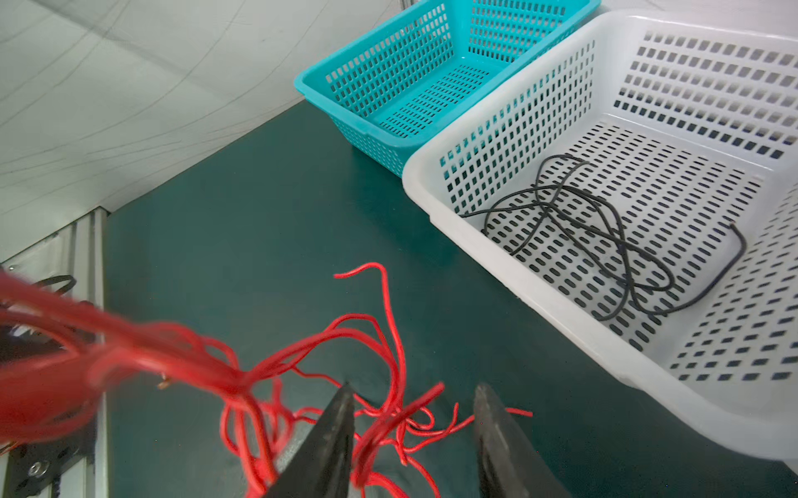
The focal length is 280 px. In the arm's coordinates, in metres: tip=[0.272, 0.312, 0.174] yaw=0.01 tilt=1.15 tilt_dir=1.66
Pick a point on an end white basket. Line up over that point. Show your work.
End white basket: at (663, 97)
Where the gripper would land: (445, 444)
Gap right in the picture ≈ 0.284 m
Gap up in the picture ≈ 0.301 m
Picture right, in the arm's axes = (cos(yaw), sin(yaw)) = (cos(0.01), sin(0.01)) = (1.000, 0.010)
Picture up, in the arm's axes = (-sin(yaw), cos(yaw)) = (-0.010, 1.000)
Move = gap right * picture right + gap up * picture up = 0.284 * (1.000, 0.010) + 0.301 * (-0.010, 1.000) = (0.281, 0.304) m
Goal = tip + move = (0.272, 0.312) + (0.281, 0.304) = (0.553, 0.616) m
Distance to move = sqrt(0.281^2 + 0.304^2) = 0.414 m
Lined up before the move (within 0.02 m)? 0.414 >= 0.02, so no
